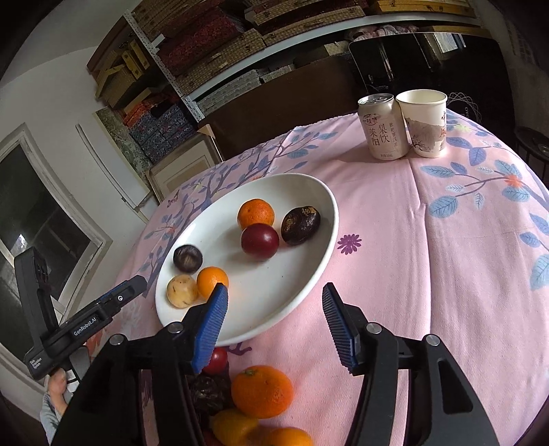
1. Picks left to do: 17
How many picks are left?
17 picks
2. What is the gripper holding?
Nothing that can be seen
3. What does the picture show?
It shows black gripper fingers over a pink-covered table with a white plate of fruit, more loose fruit, a can and a paper cup.
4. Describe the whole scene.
A table with a pink cloth patterned with blue leaves holds a white plate of mixed fruit, with more fruit in front of it. A can and a paper cup stand toward the back, and shelves of boxes or baskets are behind the table. Black gripper fingers reach in from the bottom, and another black device is at the left.
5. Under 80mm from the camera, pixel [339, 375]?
No
